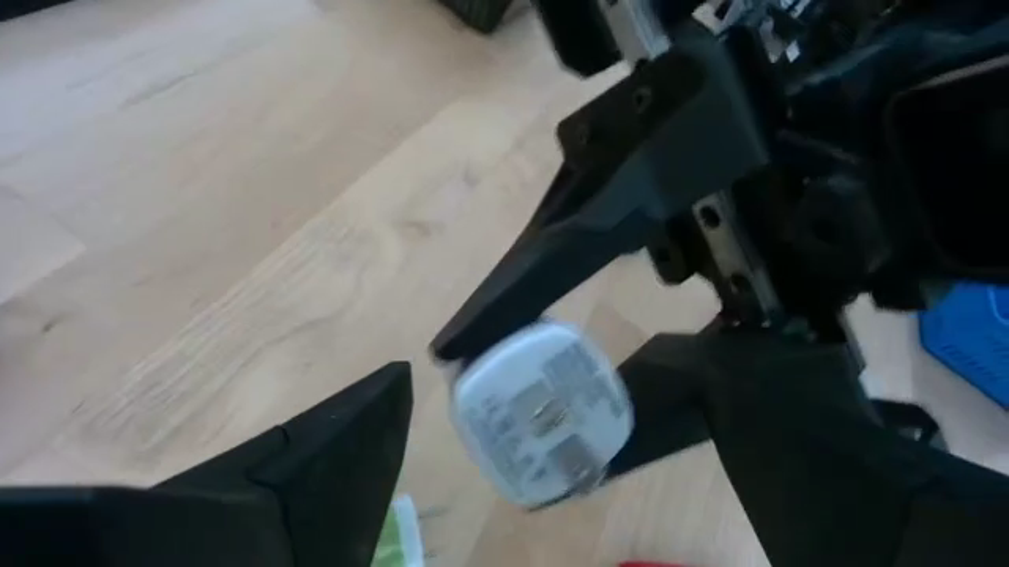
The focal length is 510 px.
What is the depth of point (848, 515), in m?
0.067
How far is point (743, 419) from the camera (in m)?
0.092
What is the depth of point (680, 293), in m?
0.312
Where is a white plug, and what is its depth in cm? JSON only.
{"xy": [541, 402], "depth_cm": 9.1}
